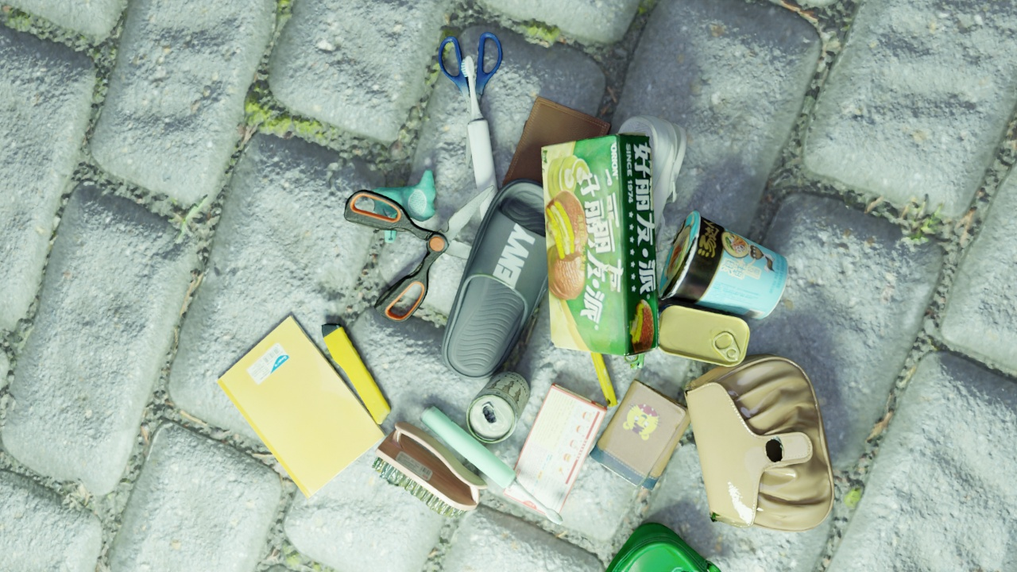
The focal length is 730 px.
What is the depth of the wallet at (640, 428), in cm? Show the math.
Opposite edges: (666, 396), (619, 475)
Actual size across the line of sight ≈ 11.4 cm
Size in pixels = √((666 − 619)² + (475 − 396)²) = 92 px
Distance from the camera = focal length × actual size / size in pixels = 730 × 11.4 / 92 = 90.5 cm
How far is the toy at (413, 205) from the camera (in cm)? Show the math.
Opposite edges: (373, 191), (431, 170)
Actual size across the line of sight ≈ 8.0 cm
Size in pixels = √((431 − 373)² + (191 − 170)²) = 62 px
Distance from the camera = focal length × actual size / size in pixels = 730 × 8.0 / 62 = 94.2 cm
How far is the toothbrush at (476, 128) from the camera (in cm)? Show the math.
Opposite edges: (467, 56), (487, 207)
Actual size across the line of sight ≈ 19.1 cm
Size in pixels = √((487 − 467)² + (207 − 56)²) = 152 px
Distance from the camera = focal length × actual size / size in pixels = 730 × 19.1 / 152 = 91.7 cm
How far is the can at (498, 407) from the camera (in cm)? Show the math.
Opposite edges: (514, 372), (480, 441)
Actual size across the line of sight ≈ 9.2 cm
Size in pixels = √((514 − 480)² + (441 − 372)²) = 77 px
Distance from the camera = focal length × actual size / size in pixels = 730 × 9.2 / 77 = 87.2 cm
